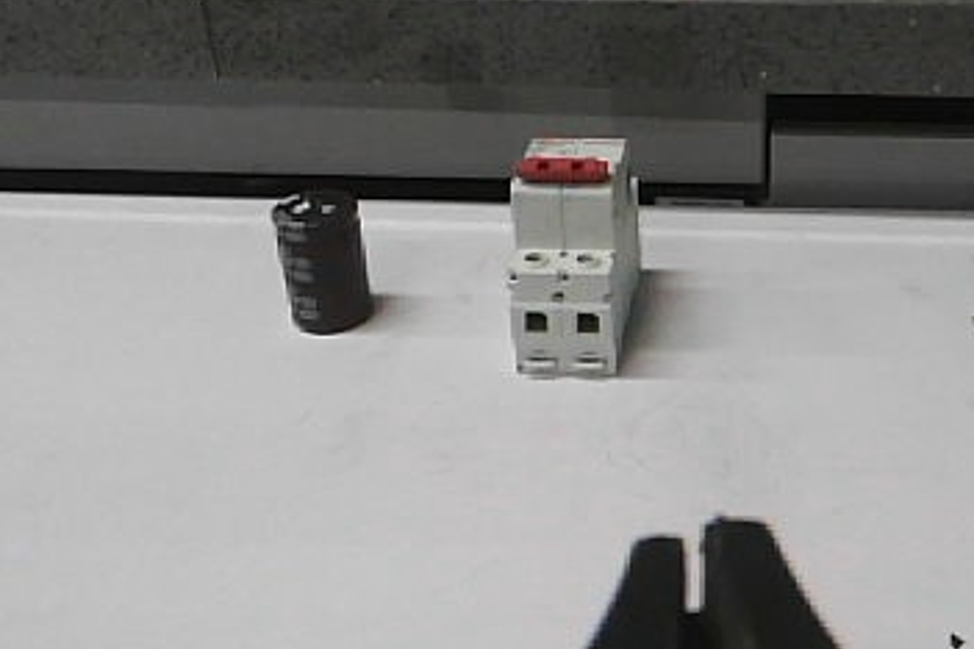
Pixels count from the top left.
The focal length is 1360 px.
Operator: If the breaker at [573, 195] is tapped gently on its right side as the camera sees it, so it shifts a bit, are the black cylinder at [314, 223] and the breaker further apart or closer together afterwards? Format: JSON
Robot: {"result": "closer together"}
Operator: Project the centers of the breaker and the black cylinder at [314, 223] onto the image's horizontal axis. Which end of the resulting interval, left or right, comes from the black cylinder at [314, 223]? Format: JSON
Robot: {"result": "left"}
